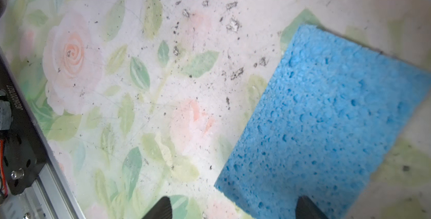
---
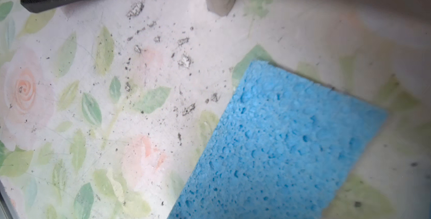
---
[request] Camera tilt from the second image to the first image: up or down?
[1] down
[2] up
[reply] [1]
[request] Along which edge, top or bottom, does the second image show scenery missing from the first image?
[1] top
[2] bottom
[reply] [1]
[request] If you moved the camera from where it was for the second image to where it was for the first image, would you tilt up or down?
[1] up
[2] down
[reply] [2]
